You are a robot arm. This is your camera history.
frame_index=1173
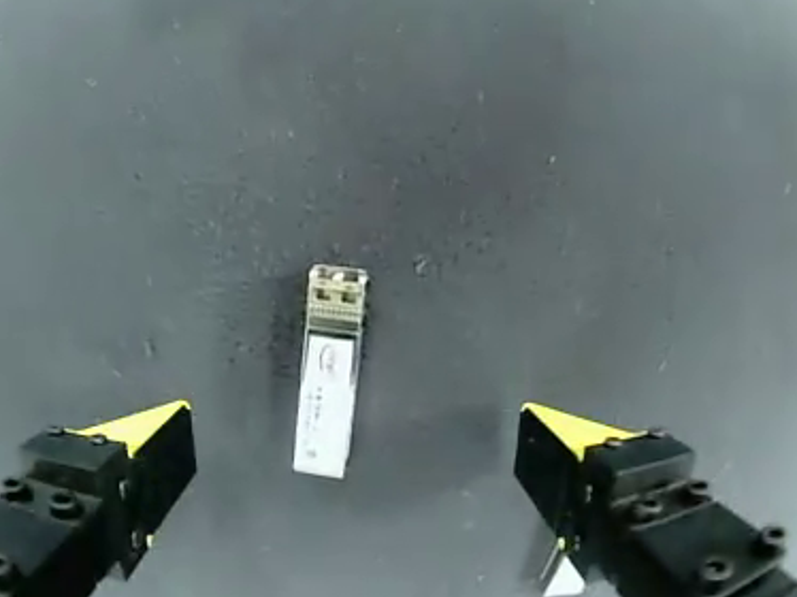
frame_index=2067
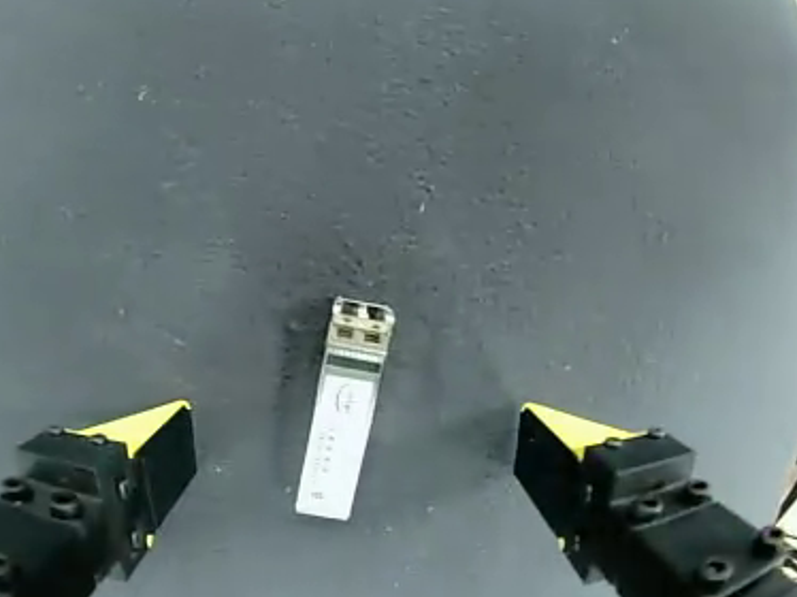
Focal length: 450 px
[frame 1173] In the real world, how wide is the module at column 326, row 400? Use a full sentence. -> The module at column 326, row 400 is approximately 14 mm in width.
